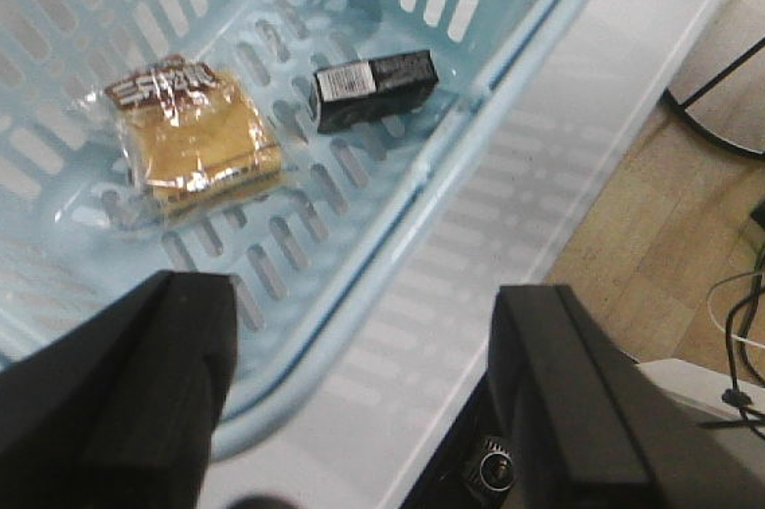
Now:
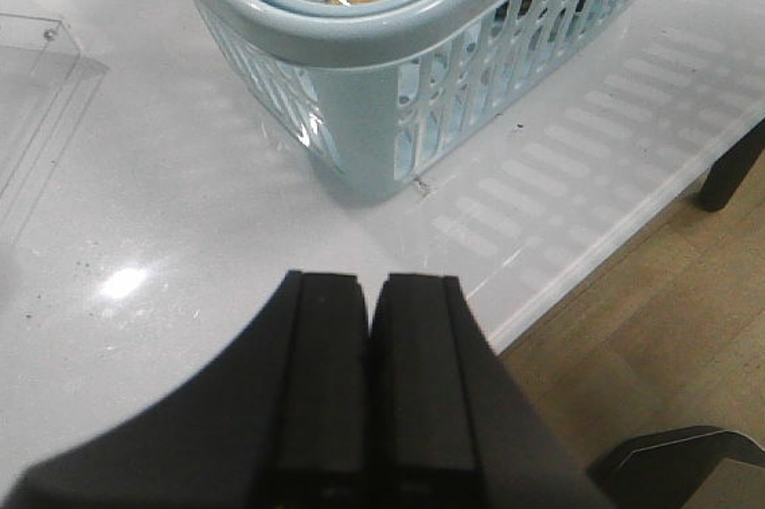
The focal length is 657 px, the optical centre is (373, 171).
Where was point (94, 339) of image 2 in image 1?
out of view
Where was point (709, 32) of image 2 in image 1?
[536, 106]
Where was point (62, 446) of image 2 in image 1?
out of view
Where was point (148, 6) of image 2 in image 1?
out of view
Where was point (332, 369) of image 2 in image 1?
on the gripper
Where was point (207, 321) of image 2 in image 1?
out of view
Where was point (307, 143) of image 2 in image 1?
hidden
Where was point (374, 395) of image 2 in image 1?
on the gripper
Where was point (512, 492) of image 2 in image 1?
on the gripper
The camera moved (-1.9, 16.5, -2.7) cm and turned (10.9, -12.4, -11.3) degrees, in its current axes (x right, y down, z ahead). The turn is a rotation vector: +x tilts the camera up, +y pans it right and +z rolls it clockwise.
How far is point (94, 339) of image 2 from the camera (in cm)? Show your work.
In image 1: out of view, so can't triangulate
Estimated depth ≈ 36.9 cm
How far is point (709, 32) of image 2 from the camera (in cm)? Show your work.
In image 1: (536, 106)
Lens distortion: small
Without the rotation = (536, 106) rotated by (-10.9, 12.4, 11.3) degrees = (697, 282)
Disparity in y = 282 − 32 = 250 px
Pixels from centre = 282 − 171 = 111 px
Depth = (focal length × move down − pixels from centre × move ahead) ÷ disparity = (657 × 16.5 − 111 × (-2.7)) ÷ 250 = (10840.5 − (-299.7)) ÷ 250 = 11140.2 ÷ 250 = 44.6 cm
